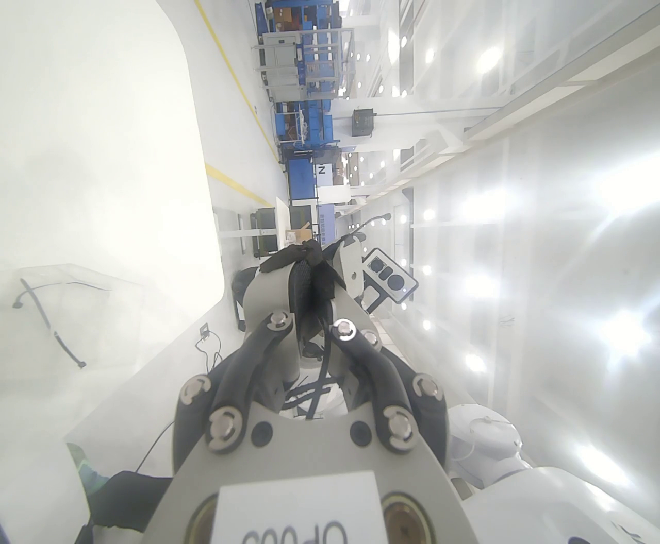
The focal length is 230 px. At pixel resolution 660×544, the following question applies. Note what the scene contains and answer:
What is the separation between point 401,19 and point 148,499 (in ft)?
24.557

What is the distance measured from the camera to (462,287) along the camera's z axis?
16.037ft

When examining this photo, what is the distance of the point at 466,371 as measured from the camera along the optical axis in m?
4.826

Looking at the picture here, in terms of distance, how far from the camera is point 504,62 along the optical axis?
3.855 meters

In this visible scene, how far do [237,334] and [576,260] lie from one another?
460.5cm

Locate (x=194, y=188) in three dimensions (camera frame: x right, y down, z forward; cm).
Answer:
(-26.6, -17.5, 49.5)

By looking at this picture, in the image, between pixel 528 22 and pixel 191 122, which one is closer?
pixel 191 122

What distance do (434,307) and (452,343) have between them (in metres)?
0.899

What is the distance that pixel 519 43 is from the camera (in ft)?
11.916

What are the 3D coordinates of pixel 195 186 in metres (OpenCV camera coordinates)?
(-0.267, -0.183, 0.503)

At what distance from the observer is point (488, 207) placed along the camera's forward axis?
436.9 cm

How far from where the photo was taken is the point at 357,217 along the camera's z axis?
277.44 inches

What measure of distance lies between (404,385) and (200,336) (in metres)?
1.902

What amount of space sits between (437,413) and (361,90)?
7021 mm

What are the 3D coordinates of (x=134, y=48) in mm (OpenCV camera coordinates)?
(-274, -332, 343)

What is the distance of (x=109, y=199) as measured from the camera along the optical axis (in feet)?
0.958

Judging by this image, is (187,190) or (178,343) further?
(178,343)

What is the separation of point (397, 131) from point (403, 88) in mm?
1004

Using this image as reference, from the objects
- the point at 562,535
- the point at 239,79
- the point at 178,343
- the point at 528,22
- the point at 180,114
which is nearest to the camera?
the point at 562,535

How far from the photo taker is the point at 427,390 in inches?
2.92

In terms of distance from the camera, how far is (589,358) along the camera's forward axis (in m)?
3.162

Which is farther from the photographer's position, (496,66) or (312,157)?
(312,157)

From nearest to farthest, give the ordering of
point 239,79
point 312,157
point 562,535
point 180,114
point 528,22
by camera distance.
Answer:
point 562,535 → point 180,114 → point 239,79 → point 528,22 → point 312,157
